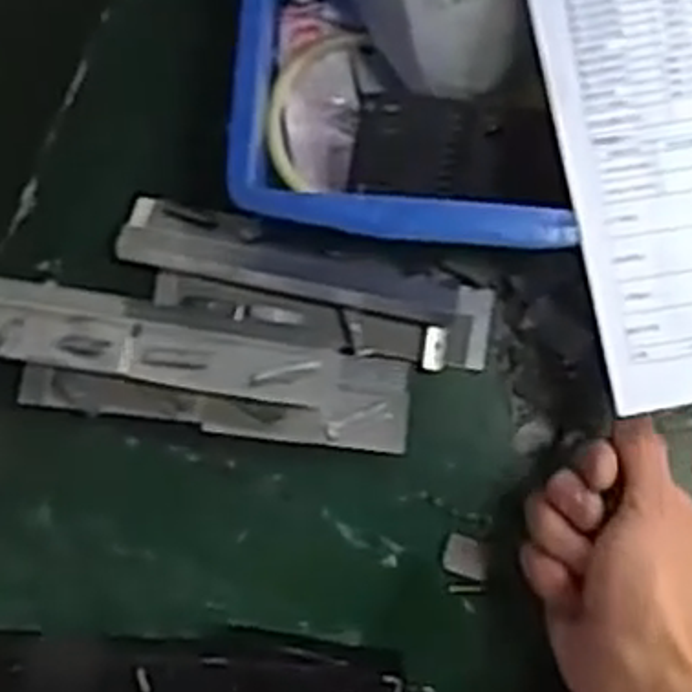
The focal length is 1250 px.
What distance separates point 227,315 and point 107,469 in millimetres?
94

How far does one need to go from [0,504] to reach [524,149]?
0.296m

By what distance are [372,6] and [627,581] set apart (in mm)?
268

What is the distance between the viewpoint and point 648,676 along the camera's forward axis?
18.61 inches

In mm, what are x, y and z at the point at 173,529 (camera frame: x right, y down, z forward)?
(-82, 87, 595)

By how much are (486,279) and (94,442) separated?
202mm

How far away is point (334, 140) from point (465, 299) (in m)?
0.099

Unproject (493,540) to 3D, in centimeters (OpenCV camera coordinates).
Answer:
(7.0, 9.2, 59.0)

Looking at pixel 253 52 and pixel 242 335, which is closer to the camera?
pixel 253 52

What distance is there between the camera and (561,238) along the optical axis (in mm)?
523

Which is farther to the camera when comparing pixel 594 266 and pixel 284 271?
pixel 284 271

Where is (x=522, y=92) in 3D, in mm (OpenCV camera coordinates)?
(80, -115, 563)

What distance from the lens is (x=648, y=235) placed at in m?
0.518

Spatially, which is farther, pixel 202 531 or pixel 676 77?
pixel 202 531

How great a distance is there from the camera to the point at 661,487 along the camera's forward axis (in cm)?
51.2

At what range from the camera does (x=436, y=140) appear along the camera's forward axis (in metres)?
0.563

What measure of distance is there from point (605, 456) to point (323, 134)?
0.201 metres

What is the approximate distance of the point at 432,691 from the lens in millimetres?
566

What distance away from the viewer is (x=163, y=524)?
23.44 inches

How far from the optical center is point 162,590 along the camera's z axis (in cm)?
59.2

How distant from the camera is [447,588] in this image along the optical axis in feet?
1.928
